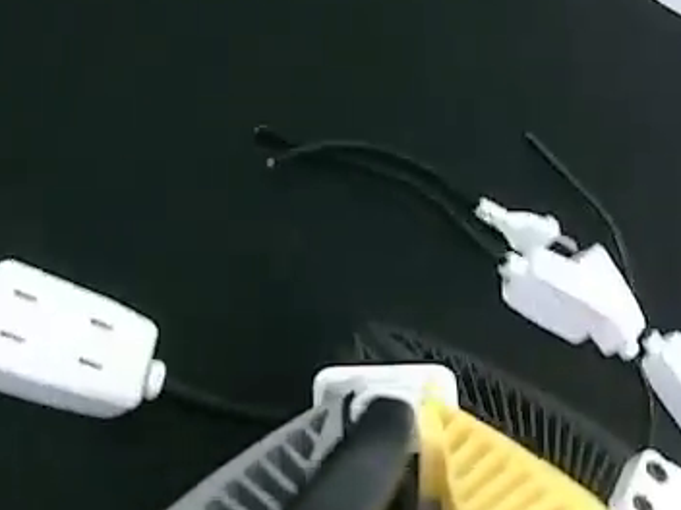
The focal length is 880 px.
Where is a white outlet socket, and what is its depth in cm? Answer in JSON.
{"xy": [49, 342], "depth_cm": 24.3}
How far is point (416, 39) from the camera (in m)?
0.435
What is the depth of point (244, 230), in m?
0.325
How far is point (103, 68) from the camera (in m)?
0.309
